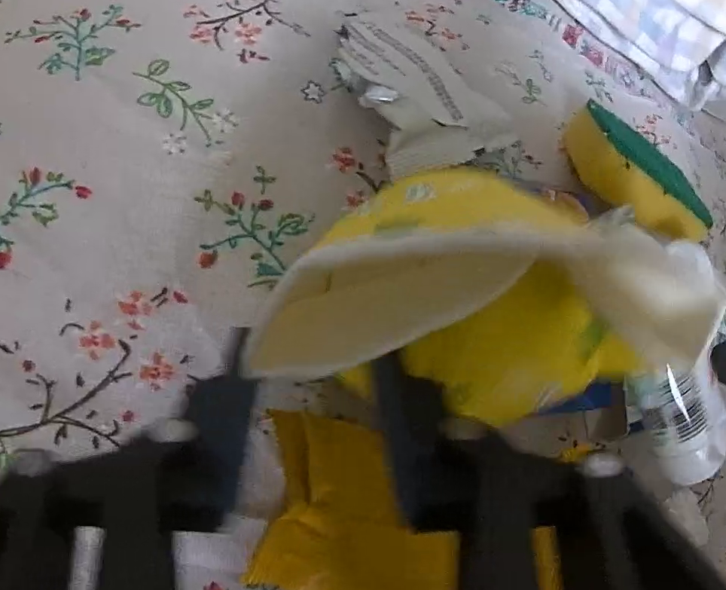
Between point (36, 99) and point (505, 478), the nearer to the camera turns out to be point (505, 478).
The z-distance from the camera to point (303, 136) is 16.5 centimetres.
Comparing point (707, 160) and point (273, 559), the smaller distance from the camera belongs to point (273, 559).
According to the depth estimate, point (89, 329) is 11.7 centimetres from the camera.
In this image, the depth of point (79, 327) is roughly 11.6 centimetres.
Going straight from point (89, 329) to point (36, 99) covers 8.8 centimetres.
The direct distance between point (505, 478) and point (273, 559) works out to 7.5 centimetres.
